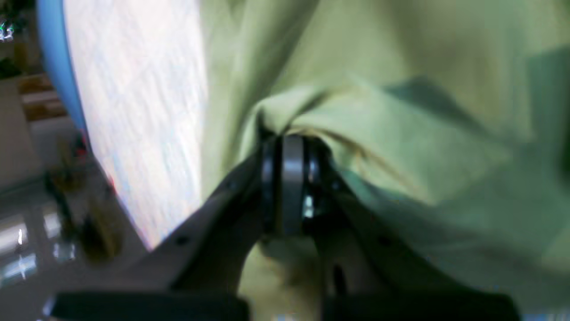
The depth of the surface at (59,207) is 236.4 centimeters.
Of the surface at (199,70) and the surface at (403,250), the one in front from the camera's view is the surface at (403,250).
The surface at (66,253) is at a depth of 210.8 centimeters.
